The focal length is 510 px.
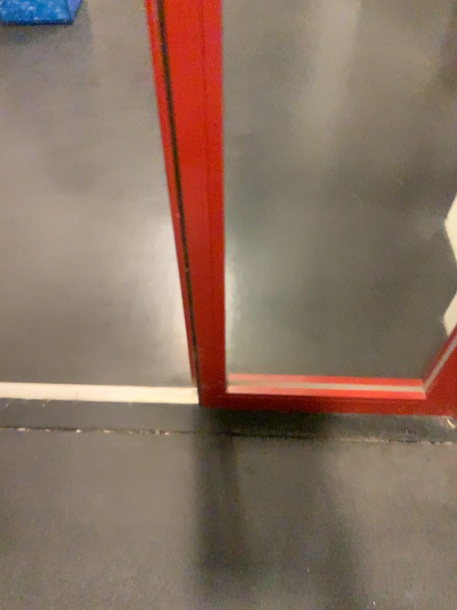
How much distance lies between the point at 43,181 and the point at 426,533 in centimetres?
164

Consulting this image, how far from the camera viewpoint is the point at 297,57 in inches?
95.7

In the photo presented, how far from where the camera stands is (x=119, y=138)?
6.64ft

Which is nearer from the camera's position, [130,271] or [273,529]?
[273,529]

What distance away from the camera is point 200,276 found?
89cm

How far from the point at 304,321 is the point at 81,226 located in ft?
2.67

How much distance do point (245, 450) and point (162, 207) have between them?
0.90 meters

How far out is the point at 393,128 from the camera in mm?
2088

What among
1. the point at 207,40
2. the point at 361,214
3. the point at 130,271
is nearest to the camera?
the point at 207,40

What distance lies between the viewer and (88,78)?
2293mm

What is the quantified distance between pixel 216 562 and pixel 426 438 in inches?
23.1

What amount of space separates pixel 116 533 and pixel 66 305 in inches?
26.5

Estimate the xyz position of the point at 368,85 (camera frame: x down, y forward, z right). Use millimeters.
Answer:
(-944, 2275, 628)

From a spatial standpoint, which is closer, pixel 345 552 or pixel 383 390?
pixel 345 552

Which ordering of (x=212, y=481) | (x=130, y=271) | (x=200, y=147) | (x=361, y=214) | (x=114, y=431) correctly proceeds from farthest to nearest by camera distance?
(x=361, y=214), (x=130, y=271), (x=114, y=431), (x=212, y=481), (x=200, y=147)

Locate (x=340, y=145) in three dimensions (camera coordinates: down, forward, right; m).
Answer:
(-0.60, 2.02, 0.44)

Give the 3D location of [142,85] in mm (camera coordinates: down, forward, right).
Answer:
(-934, 2252, -372)

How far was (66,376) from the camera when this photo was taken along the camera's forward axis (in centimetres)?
138

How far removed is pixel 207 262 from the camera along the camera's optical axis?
86cm

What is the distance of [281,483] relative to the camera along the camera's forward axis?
1.21 metres

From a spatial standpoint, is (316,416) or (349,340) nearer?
(316,416)

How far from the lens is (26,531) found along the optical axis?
45.0 inches

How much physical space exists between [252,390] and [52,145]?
1340 millimetres
